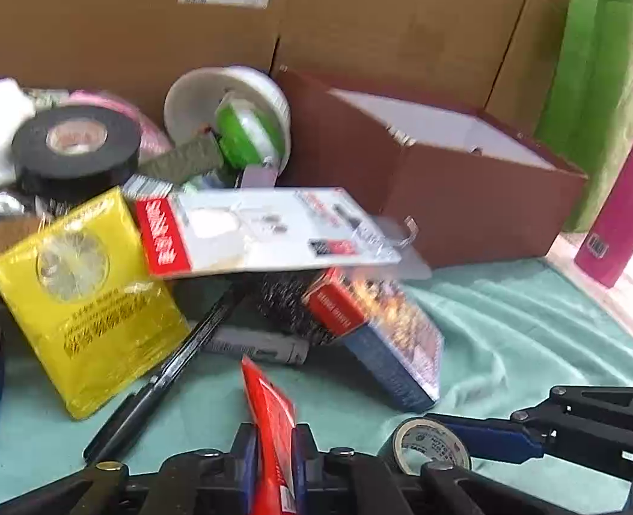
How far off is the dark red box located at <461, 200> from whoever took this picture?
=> about 32.1 centimeters
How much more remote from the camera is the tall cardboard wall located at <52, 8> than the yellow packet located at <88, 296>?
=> about 9.1 centimeters
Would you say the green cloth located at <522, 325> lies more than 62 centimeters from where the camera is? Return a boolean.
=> false
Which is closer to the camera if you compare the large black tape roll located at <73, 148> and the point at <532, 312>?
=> the large black tape roll located at <73, 148>
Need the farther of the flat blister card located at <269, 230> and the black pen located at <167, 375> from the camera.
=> the flat blister card
